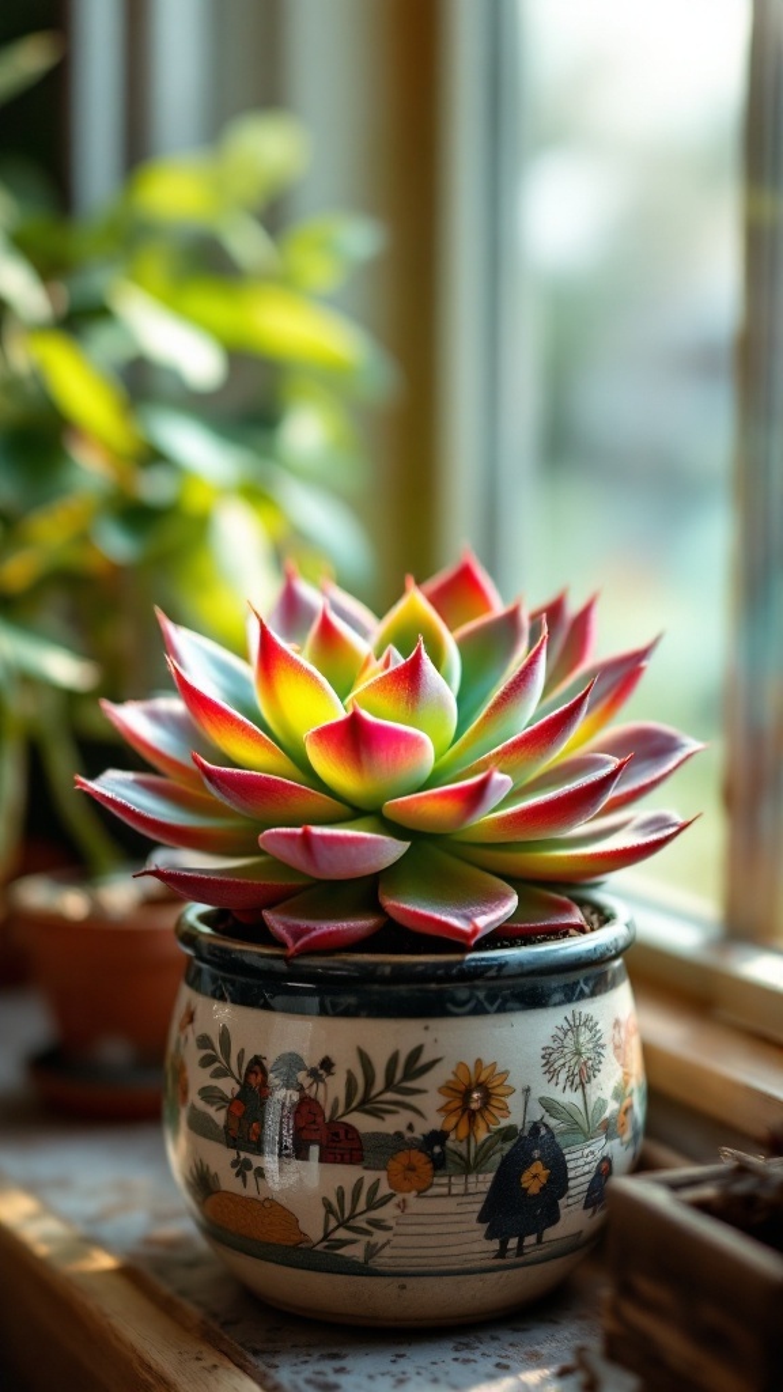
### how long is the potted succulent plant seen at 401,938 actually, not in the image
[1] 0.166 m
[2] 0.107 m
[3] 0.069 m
[1] 0.166 m

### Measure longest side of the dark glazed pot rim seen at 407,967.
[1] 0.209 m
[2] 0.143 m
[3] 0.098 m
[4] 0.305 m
[3] 0.098 m

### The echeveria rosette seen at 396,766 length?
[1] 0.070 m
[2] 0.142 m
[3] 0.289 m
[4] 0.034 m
[2] 0.142 m

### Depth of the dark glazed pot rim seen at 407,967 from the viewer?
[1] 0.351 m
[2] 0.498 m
[2] 0.498 m

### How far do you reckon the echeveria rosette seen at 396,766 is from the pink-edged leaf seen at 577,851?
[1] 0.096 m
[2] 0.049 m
[2] 0.049 m

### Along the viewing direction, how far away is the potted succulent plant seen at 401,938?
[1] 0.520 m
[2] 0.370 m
[1] 0.520 m

